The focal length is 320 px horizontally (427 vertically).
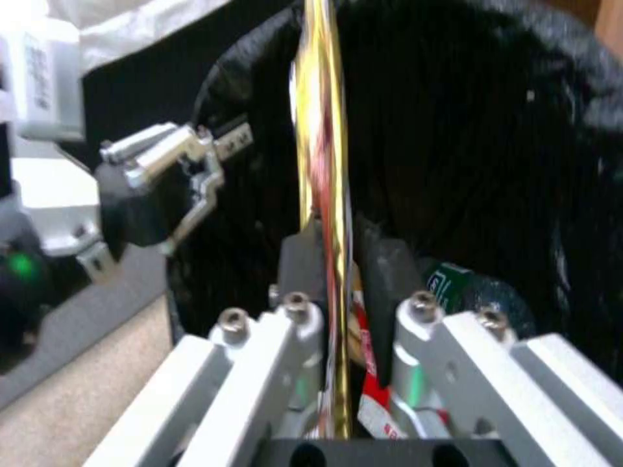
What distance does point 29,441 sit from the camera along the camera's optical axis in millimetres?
501

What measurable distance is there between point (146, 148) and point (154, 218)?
3.0 cm

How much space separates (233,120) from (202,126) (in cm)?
2.2

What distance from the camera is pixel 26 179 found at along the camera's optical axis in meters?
0.156

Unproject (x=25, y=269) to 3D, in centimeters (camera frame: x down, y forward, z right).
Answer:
(1.2, 15.3, -14.0)

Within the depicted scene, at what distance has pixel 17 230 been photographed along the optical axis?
15.3 centimetres

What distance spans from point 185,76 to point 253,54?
16.06 inches

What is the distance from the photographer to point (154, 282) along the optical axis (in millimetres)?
612

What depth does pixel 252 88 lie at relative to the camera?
0.223 metres

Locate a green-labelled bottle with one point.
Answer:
(449, 285)

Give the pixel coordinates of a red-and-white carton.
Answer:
(370,395)

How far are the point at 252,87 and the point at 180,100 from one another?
0.409m

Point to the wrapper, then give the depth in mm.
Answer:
(323,150), 125 mm

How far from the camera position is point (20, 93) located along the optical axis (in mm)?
155

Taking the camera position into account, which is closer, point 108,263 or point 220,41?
point 108,263

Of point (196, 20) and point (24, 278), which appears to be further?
point (196, 20)

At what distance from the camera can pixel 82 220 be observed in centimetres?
16.2

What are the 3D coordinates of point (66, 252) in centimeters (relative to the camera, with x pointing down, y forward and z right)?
(0.7, 16.1, -12.6)

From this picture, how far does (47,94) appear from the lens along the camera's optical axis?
16.0 centimetres
